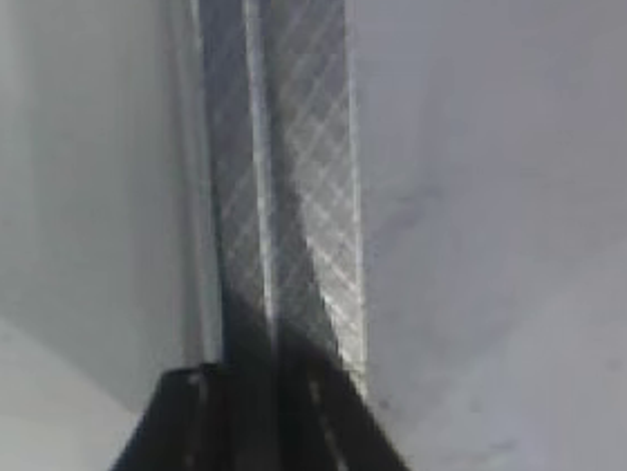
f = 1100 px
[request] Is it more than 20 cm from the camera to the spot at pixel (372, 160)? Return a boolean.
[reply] False
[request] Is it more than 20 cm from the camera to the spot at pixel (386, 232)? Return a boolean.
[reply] False
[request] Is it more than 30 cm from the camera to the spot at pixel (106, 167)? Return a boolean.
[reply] False
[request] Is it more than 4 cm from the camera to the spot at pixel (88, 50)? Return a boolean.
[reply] True
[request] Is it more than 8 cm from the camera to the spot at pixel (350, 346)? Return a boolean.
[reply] True
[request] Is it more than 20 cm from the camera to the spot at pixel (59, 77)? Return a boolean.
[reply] False
